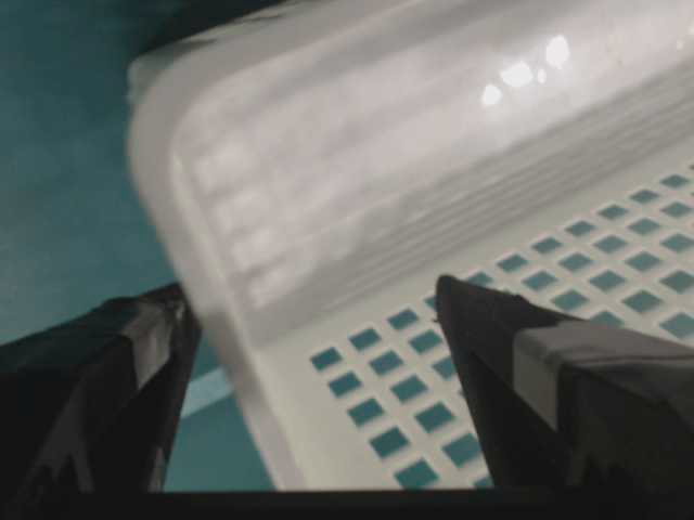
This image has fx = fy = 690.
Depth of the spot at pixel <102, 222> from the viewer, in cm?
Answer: 21.9 cm
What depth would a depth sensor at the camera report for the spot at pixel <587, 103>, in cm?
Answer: 27.9 cm
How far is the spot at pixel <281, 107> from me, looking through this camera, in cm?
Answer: 23.1 cm
